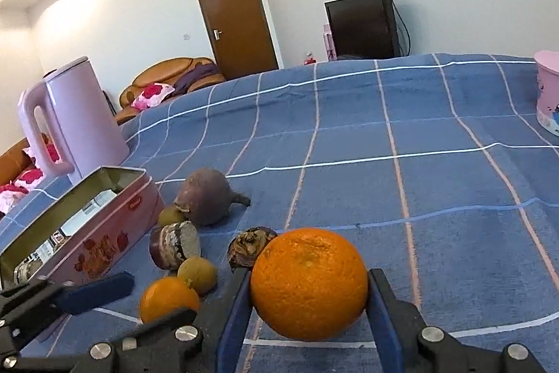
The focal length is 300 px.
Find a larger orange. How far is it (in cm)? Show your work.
Pixel: (309, 277)
Opposite edges: (250, 284), (367, 284)
Size in pixels = 367 − 250 = 117 px
Real size ≈ 4.2 cm
Depth = focal length × real size / size in pixels = 300 × 4.2 / 117 = 10.8 cm
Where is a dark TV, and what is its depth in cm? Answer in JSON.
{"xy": [364, 28], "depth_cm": 156.0}
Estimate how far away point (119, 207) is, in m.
0.233
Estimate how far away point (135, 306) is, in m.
0.182
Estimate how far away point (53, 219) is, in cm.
27.8
